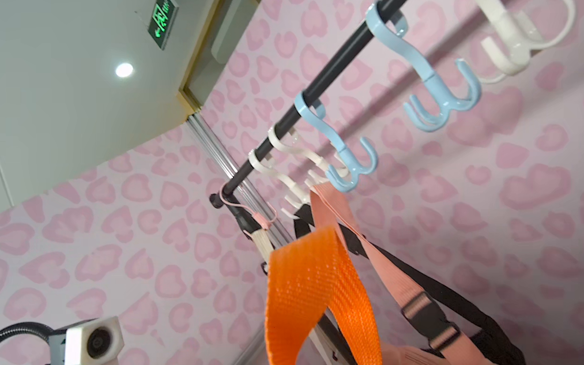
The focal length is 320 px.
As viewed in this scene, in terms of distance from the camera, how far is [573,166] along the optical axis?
441 mm

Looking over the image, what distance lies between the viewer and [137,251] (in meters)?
0.828

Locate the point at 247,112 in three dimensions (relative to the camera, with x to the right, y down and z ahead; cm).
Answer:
(-11.5, -17.3, 83.9)

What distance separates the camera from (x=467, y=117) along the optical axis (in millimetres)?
520

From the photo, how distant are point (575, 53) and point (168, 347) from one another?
97.2 cm

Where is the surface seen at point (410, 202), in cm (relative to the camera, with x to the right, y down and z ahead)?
(23.0, 3.5, 60.6)

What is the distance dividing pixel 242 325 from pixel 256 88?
61.5cm

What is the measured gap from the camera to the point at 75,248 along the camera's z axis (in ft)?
2.497

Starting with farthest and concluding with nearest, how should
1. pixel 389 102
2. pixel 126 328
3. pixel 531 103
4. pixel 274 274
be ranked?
1. pixel 126 328
2. pixel 389 102
3. pixel 531 103
4. pixel 274 274

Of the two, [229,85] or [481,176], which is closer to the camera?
[481,176]

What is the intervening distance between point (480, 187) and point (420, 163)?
0.344 ft

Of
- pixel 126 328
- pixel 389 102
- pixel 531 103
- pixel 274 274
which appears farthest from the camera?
pixel 126 328

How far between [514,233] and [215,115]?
30.13 inches

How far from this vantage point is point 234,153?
0.891m

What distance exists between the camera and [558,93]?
43.9 cm

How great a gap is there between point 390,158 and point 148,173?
64.9 cm

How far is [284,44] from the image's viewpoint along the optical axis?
729 millimetres

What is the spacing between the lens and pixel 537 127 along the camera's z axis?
462 mm

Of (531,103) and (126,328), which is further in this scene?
(126,328)

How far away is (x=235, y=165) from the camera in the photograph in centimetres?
90.8

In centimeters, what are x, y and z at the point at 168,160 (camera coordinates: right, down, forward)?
(-35.3, -5.9, 92.0)

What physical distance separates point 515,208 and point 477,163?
0.085 meters

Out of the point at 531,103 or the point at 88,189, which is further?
the point at 88,189
